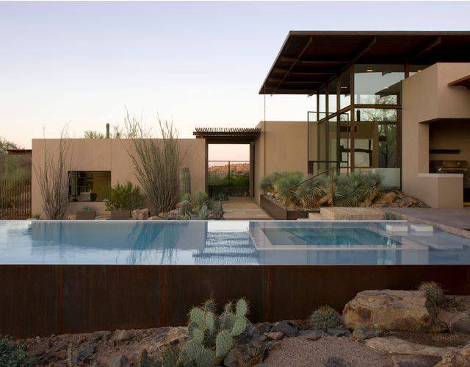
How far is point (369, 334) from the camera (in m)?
3.748
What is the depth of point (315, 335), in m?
3.765
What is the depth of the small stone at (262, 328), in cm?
402.5
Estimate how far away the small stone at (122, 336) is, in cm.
410.9
